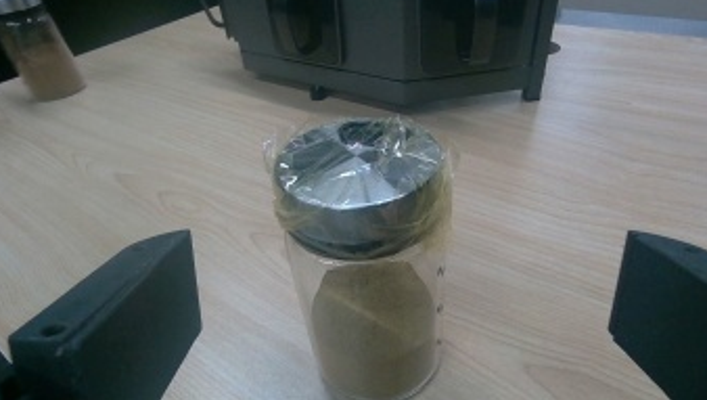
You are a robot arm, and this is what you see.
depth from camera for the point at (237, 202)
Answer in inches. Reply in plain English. The point at (237, 202) sits 12.8 in from the camera.
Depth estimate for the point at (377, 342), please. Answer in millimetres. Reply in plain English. From where the picture was taken, the point at (377, 342) is about 166 mm away.
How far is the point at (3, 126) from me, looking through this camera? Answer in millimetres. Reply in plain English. In camera coordinates, the point at (3, 126) has a depth of 500 mm.
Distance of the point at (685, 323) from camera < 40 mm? no
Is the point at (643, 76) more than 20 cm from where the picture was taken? yes
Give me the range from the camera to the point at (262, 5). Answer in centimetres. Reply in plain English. The distance from the camera to the point at (262, 5) is 46.2 cm.
